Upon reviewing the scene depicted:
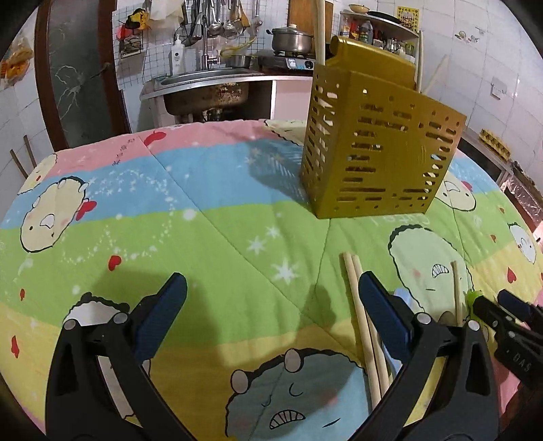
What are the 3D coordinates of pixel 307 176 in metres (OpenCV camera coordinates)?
(0.036, -0.039, 0.207)

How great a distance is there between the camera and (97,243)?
0.145 meters

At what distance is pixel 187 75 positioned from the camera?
91.6 centimetres

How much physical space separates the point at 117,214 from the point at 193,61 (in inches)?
52.91

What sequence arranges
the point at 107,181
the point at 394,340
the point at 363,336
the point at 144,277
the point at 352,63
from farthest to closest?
the point at 107,181
the point at 352,63
the point at 144,277
the point at 363,336
the point at 394,340

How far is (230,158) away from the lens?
240 mm

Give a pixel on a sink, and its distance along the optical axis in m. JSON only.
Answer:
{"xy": [207, 91], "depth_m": 0.809}

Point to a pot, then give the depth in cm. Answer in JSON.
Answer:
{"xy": [291, 40], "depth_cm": 88.4}

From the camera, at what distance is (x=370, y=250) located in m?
0.163

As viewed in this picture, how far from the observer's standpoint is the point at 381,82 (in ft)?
0.351

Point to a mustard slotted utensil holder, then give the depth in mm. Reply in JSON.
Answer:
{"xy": [379, 149], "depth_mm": 145}

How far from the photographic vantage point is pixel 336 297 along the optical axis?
134mm

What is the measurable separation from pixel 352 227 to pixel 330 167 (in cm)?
6.2

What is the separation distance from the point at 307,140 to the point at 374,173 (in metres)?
0.077

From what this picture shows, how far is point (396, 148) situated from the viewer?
0.145 m

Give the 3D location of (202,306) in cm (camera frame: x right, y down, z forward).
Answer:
(-4.6, 6.0, 12.5)

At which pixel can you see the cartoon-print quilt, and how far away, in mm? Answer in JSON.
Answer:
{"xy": [203, 237], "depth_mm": 163}

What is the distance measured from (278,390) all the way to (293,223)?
133mm

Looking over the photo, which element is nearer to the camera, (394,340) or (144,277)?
(394,340)

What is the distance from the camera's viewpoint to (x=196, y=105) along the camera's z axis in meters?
0.843
